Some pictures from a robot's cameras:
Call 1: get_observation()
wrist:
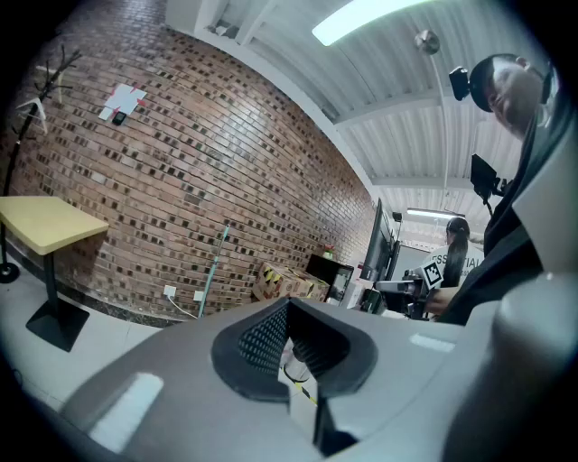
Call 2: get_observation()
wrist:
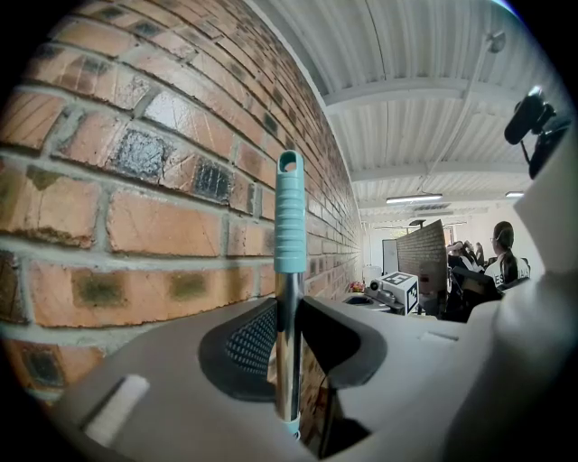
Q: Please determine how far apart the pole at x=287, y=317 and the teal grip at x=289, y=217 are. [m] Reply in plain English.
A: Looks like 0.08 metres.
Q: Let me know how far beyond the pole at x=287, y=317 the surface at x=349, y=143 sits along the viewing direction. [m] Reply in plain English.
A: About 1.49 metres.
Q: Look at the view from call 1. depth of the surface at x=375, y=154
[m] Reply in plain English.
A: About 1.94 metres from the camera.
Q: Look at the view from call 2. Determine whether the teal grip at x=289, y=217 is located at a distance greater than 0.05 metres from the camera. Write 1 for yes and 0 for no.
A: 1
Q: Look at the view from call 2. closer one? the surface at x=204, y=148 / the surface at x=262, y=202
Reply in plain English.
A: The surface at x=204, y=148 is closest.
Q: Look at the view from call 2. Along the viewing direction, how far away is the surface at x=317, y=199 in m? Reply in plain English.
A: I'd estimate 0.44 metres.
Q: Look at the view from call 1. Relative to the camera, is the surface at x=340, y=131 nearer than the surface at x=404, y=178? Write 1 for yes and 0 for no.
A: 1
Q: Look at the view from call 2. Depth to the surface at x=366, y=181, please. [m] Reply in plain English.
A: The depth is 2.20 metres.
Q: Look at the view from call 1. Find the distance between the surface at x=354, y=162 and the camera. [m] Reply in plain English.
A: Close to 1.94 metres.
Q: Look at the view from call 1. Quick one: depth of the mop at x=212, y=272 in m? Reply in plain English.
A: 0.94 metres or so.
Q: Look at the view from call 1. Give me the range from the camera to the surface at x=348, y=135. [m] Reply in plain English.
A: Maybe 1.82 metres.
